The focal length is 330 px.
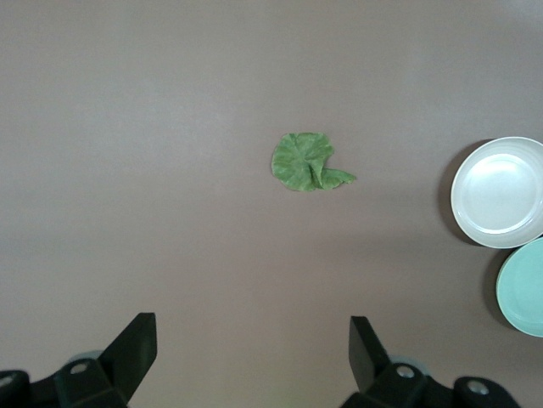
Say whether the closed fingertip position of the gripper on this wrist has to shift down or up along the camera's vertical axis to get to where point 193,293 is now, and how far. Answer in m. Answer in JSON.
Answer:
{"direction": "down", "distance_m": 0.105}

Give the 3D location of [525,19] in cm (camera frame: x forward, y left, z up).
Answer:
(55.2, -42.4, 31.6)

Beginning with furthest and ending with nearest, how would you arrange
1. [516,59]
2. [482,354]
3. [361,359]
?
[482,354] > [516,59] > [361,359]

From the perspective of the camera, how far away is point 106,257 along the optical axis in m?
0.633

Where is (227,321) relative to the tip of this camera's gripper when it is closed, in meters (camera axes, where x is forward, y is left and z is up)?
(0.481, 0.081, -0.162)

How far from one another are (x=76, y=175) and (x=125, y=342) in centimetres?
59.0

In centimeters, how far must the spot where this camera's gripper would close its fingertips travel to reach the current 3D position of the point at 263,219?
45.2

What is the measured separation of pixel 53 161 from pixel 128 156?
0.144m

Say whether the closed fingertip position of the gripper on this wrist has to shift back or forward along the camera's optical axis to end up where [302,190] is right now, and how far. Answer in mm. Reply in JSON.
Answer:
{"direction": "forward", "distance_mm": 438}

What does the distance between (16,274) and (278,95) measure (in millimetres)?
616

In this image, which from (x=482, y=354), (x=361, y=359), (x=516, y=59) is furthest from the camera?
(x=482, y=354)

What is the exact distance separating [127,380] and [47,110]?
639 mm

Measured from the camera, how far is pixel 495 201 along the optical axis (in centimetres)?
59.0

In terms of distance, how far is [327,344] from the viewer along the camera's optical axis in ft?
2.123

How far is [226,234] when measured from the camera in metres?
0.620

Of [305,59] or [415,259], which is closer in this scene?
[305,59]

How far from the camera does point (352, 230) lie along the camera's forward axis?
0.613 meters

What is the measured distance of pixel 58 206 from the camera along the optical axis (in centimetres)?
62.0

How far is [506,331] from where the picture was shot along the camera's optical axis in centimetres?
63.3

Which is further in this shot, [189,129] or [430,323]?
[430,323]

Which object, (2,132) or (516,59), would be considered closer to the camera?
(516,59)

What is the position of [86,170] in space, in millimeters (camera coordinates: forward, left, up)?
(609, 350, 69)

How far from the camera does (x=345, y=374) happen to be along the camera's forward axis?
2.148 feet

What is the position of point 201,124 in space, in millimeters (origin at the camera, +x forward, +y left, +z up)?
(591, 131, 149)

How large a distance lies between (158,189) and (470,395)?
23.29 inches

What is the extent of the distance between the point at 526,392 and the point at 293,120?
701 millimetres

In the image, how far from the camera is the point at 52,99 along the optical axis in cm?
59.1
